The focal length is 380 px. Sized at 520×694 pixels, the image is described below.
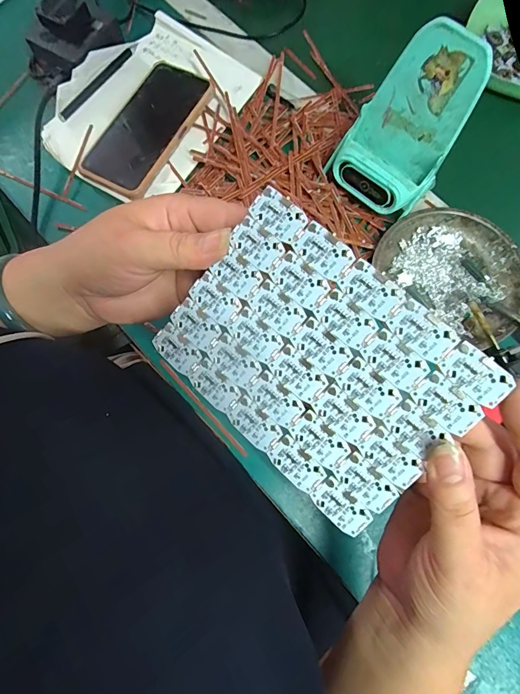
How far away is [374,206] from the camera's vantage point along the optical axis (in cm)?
37.8

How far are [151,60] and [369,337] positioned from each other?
45.6 centimetres

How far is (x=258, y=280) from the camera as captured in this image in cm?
19.7

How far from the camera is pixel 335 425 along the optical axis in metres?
0.188

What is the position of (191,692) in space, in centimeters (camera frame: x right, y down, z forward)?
(-3.6, 18.1, 19.9)

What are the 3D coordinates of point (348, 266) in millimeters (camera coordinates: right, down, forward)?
(42, -38, 182)

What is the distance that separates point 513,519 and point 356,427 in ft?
0.276

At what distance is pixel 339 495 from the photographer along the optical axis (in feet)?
0.625

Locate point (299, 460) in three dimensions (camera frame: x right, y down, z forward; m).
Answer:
(0.020, 0.058, 0.196)

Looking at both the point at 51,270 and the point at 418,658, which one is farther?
the point at 51,270

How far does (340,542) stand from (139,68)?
0.542 metres

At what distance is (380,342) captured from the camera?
7.08 inches

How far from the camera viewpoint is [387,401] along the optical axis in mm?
180

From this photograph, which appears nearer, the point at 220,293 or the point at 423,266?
the point at 220,293

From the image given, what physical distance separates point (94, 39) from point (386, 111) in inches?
12.89

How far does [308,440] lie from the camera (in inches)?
7.61

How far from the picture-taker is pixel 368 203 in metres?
0.381

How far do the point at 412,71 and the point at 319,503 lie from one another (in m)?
0.351

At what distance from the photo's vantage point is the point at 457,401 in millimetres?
172

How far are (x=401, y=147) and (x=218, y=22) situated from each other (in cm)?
29.7

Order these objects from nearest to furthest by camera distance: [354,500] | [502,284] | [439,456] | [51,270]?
[439,456] < [354,500] < [51,270] < [502,284]

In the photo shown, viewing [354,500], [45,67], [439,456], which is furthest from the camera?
[45,67]

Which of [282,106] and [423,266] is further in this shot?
[282,106]
